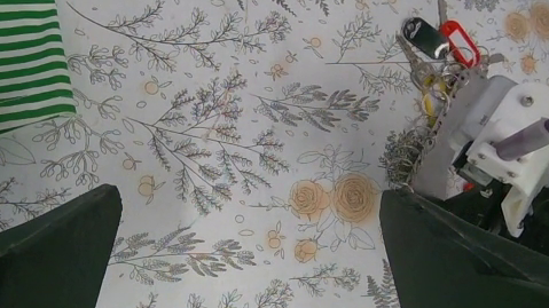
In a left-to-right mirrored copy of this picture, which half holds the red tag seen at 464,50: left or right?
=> Left
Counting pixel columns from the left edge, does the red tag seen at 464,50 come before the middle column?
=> No
